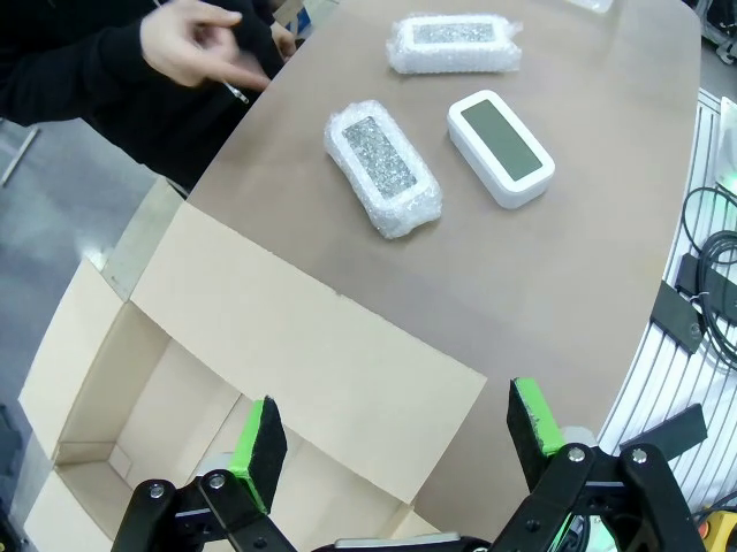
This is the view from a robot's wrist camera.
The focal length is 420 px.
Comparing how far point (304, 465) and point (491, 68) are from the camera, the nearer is point (304, 465).
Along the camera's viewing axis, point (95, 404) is 0.409 meters out.
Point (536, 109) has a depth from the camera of 0.483 meters.
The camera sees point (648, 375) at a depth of 0.507 meters.
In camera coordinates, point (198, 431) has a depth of 0.452 meters.
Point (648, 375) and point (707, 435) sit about 0.147 meters from each other.
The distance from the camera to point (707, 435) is 0.441 meters.
